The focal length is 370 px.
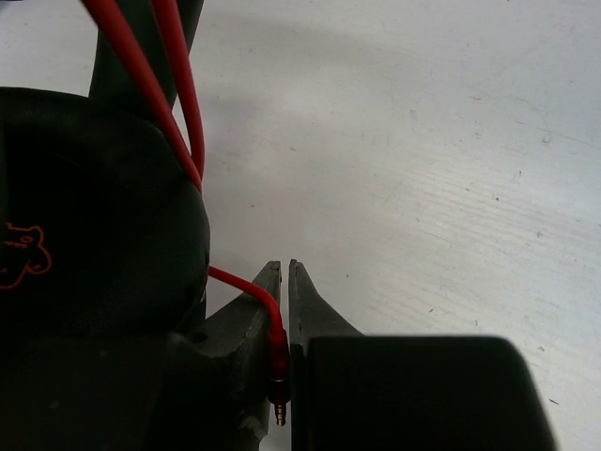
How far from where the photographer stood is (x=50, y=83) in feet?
0.929

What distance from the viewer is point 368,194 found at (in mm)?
193

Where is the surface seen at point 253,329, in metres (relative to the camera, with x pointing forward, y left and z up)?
(0.082, 0.011, -0.022)

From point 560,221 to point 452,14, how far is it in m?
0.138

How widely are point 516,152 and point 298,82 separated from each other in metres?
0.130

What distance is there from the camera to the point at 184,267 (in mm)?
95

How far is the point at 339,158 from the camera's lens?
204mm

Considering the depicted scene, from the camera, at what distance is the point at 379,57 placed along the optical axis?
22.0 centimetres

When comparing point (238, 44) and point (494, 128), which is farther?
point (238, 44)

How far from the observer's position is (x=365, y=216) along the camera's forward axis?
189 millimetres

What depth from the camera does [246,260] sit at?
0.196m

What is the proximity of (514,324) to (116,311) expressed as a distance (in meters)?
0.155

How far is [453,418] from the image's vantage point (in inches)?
1.14

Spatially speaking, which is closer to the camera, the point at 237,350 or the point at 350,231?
the point at 237,350

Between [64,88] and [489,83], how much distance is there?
29.5 centimetres

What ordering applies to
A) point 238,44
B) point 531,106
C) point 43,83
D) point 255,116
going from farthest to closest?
point 43,83
point 238,44
point 255,116
point 531,106

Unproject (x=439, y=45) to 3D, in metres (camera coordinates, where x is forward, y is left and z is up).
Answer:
(0.213, -0.081, 0.108)
